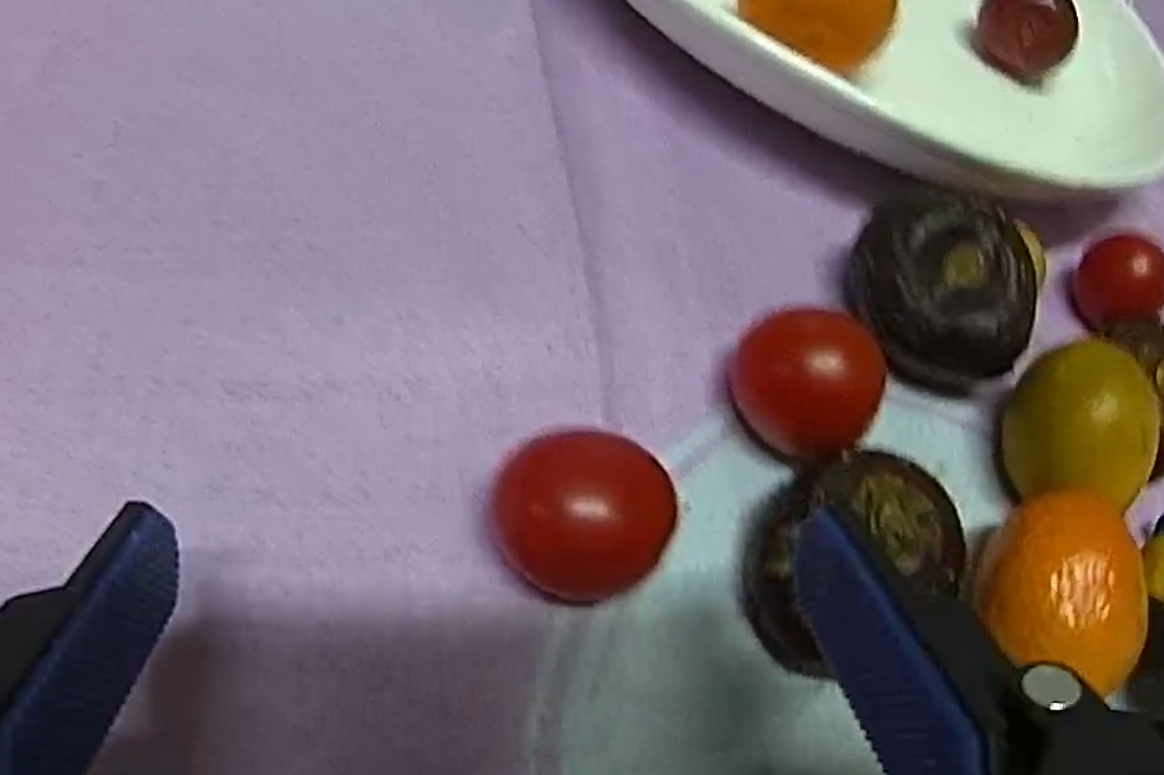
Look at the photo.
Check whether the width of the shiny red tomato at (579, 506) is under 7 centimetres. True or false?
true

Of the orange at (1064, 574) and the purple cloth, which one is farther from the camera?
Comparing the orange at (1064, 574) and the purple cloth, the more distant object is the purple cloth.

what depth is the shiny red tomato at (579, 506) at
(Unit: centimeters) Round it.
From the lens, the shiny red tomato at (579, 506) is about 13 centimetres away.

